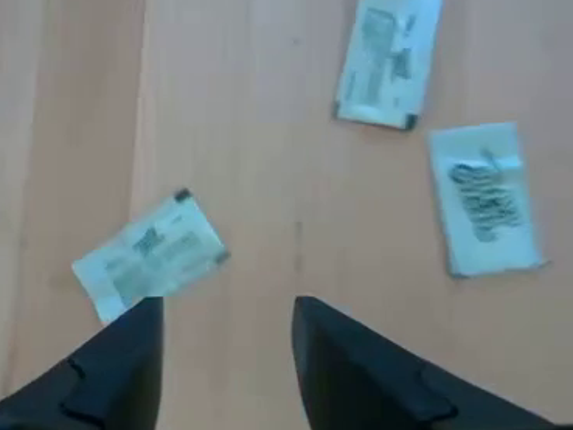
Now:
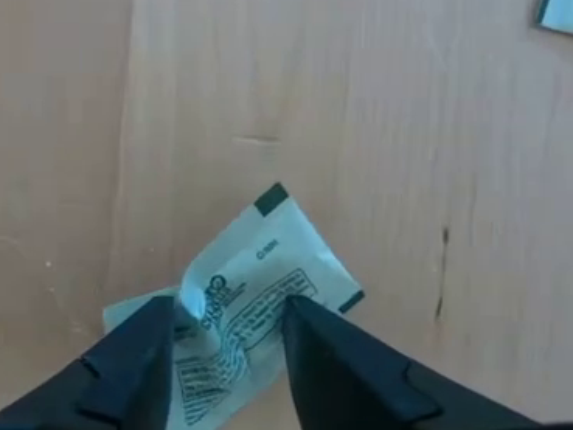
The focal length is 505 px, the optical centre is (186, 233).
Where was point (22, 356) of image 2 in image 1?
[84, 291]
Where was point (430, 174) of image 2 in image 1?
[286, 193]
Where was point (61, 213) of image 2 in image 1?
[104, 219]
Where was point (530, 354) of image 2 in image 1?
[351, 287]
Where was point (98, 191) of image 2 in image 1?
[121, 208]
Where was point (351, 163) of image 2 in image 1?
[245, 189]
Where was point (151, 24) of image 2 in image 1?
[145, 129]
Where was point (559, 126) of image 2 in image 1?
[353, 165]
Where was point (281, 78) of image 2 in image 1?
[208, 150]
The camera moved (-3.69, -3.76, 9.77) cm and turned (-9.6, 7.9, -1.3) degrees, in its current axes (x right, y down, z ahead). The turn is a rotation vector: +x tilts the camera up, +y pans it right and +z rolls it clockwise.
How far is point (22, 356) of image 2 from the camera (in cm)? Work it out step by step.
Match in image 1: (84, 291)
Lens distortion: small
Without the rotation = (84, 291) rotated by (9.6, -7.9, 1.3) degrees = (9, 203)
Shift in y = 203 - 356 = -153 px
Pixels from centre = 203 - 233 = -30 px
Depth = (focal length * move down - pixels from centre * move ahead) / shift = (505 * (-3.76) - (-30) * 9.77) / (-153) = (-1898.8 - (-293.1)) / (-153) = -1605.7 / (-153) = 10.5 cm
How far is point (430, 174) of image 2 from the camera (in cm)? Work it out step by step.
Match in image 1: (286, 193)
Lens distortion: small
Without the rotation = (286, 193) rotated by (9.6, -7.9, 1.3) degrees = (219, 109)
Shift in x = 219 - 430 = -211 px
Pixels from centre = 219 - 186 = 33 px
Depth = (focal length * move right - pixels from centre * move ahead) / shift = (505 * (-3.69) - 33 * 9.77) / (-211) = (-1863.45 - 322.41) / (-211) = -2185.86 / (-211) = 10.4 cm
